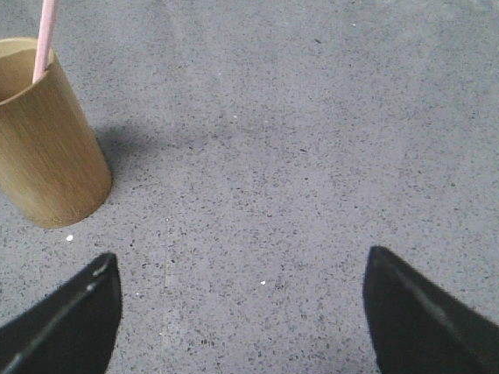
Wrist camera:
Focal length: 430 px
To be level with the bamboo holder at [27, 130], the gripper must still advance 171 millimetres.
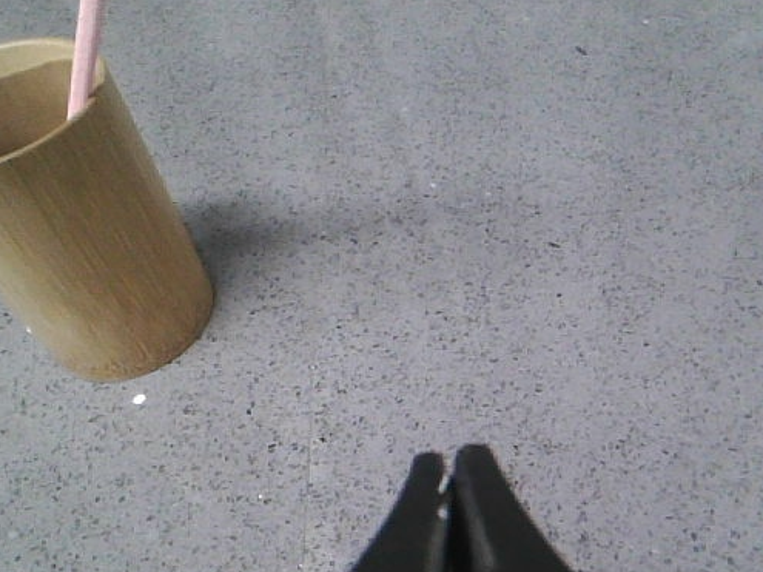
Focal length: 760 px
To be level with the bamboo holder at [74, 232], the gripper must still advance 176 millimetres.
